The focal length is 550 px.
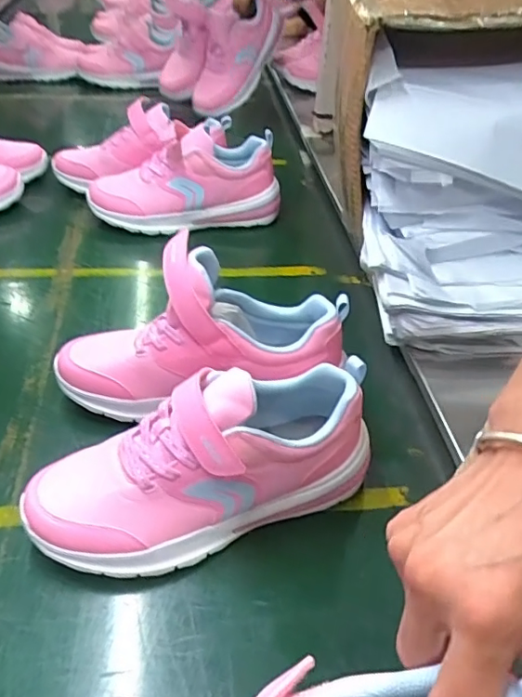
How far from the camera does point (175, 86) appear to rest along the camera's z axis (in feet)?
3.455

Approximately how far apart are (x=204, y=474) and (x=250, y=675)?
13.6 cm

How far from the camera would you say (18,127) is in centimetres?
128.1

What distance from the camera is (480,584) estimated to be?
192mm

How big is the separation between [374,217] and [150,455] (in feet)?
1.154

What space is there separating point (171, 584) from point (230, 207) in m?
0.506

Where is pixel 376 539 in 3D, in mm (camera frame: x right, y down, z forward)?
(94, 155, 442)

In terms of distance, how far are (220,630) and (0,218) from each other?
65.3cm

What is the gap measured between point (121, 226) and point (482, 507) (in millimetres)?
636

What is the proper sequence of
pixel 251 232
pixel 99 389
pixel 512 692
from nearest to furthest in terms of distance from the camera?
1. pixel 512 692
2. pixel 99 389
3. pixel 251 232

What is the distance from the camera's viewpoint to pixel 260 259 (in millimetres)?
799

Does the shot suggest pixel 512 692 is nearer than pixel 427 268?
Yes

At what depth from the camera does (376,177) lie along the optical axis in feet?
1.798

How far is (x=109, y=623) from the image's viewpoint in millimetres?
385

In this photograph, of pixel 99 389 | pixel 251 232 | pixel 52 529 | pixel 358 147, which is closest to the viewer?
pixel 52 529

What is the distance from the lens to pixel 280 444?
0.387m

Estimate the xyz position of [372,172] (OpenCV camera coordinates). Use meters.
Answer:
(0.113, -0.177, 0.548)

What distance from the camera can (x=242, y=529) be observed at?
1.394 feet

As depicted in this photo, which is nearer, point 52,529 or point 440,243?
point 52,529

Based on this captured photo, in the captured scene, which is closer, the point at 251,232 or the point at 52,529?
the point at 52,529

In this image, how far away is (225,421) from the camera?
1.225 feet

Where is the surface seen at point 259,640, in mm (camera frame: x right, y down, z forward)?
(-1, 205, 383)

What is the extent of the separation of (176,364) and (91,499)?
0.443ft
